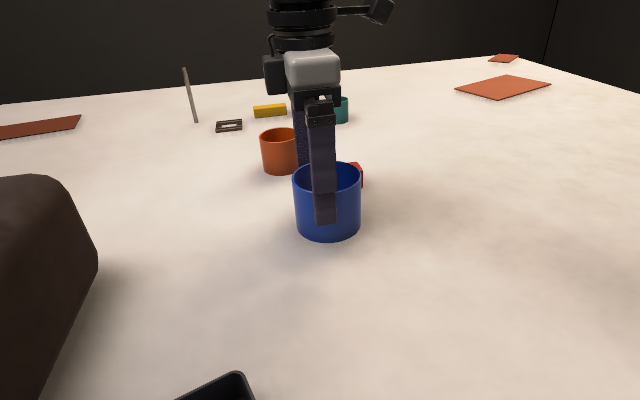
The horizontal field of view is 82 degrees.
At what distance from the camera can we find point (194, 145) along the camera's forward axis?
0.78 meters

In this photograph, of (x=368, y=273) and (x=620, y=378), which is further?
(x=368, y=273)

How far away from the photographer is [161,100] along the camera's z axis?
42.60 inches

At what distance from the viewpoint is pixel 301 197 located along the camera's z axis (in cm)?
46.0

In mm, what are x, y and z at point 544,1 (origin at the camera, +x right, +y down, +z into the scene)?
(1674, -1480, 2772)

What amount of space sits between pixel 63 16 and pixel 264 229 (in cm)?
257.9

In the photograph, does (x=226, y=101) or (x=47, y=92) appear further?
(x=47, y=92)

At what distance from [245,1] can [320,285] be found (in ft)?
8.11

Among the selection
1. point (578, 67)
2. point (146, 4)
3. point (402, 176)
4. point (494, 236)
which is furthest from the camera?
point (578, 67)

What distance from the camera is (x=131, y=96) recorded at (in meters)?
1.14

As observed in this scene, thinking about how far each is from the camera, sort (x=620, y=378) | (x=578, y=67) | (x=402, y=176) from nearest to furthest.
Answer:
1. (x=620, y=378)
2. (x=402, y=176)
3. (x=578, y=67)

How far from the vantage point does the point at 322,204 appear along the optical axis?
1.313ft

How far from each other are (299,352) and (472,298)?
18.9cm

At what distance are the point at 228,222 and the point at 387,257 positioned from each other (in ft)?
0.76

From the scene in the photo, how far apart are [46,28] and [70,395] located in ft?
8.98

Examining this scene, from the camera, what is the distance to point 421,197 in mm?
563

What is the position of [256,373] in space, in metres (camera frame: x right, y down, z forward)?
(-0.057, 0.154, 0.331)

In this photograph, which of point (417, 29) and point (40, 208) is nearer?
point (40, 208)

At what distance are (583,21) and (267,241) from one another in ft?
9.96

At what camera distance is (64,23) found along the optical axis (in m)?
2.29

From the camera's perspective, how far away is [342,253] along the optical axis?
463mm

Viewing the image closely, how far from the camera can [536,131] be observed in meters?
0.75

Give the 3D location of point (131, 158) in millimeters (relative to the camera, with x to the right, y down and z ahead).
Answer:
(-377, -83, 743)
